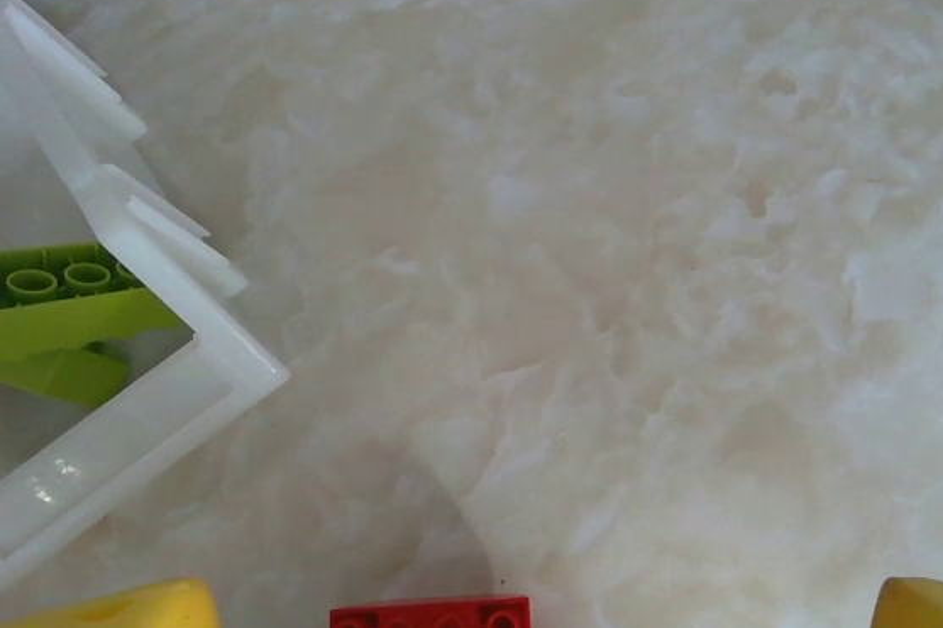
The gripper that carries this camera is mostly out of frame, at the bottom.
<question>How far forward along the approach axis does the green brick at <68, 295> sit relative to the gripper's fingertips?</question>
<answer>Roughly 14.2 cm</answer>
<question>left or right of the gripper, the green brick at <68, 295>?</question>
<answer>Left</answer>
